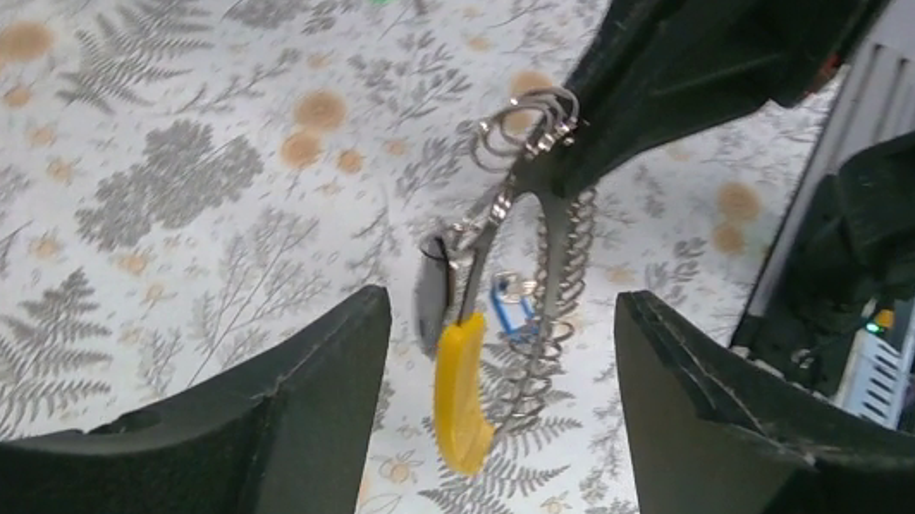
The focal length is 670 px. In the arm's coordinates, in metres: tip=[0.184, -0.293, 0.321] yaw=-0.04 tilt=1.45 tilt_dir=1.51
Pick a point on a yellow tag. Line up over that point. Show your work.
Yellow tag: at (463, 432)
Spot straight below the gripper: (485, 334)
Offset right in the image ≈ 0.001 m
Offset up in the image ≈ -0.014 m
Image right, in the arm's axes = (cos(yaw), sin(yaw)) = (cos(-0.04), sin(-0.04)) = (0.999, -0.040)
Image up, in the arm's axes = (-sin(yaw), cos(yaw)) = (0.040, 0.999)
Move = offset right · image right + offset up · image up = 0.001 · (0.999, -0.040) + (-0.014) · (0.040, 0.999) = (0.000, -0.014) m
Goal = tip + move = (0.184, -0.293) + (0.000, -0.014) = (0.184, -0.307) m
Length of the move = √(0.000² + (-0.014)²) = 0.014 m
Lined up before moving (within 0.02 m)? 0.014 < 0.02, so yes
